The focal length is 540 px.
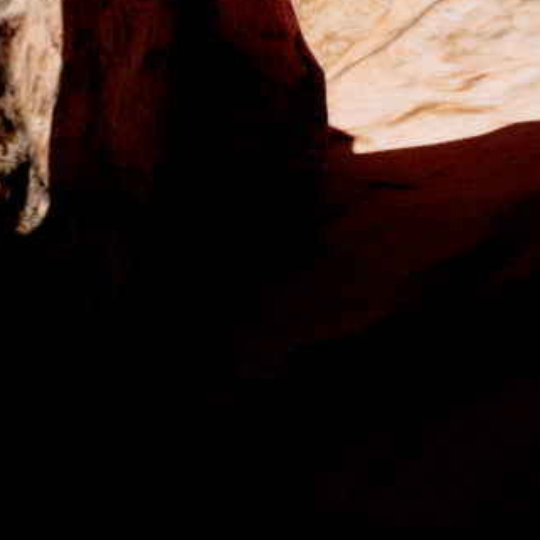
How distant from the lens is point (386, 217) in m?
5.34

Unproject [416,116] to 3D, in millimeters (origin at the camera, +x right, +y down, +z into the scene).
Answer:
(1945, -2099, 7254)

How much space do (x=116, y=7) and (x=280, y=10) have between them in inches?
60.2

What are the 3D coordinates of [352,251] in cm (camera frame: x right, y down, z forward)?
(74, -20, 503)

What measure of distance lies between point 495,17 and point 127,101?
8291 millimetres

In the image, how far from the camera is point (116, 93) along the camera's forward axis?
4769mm

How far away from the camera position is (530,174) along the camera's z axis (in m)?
5.25

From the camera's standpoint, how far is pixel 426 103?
7.56 metres

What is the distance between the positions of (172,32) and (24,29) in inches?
155

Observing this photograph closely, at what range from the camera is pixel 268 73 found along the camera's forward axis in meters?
4.12

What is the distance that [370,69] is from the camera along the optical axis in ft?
32.6

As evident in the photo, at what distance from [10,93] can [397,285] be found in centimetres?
531

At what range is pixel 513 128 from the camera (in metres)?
6.14

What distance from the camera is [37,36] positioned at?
595 cm

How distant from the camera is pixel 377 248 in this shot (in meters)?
4.96

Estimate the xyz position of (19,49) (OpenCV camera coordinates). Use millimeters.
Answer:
(-3180, -2810, 6404)
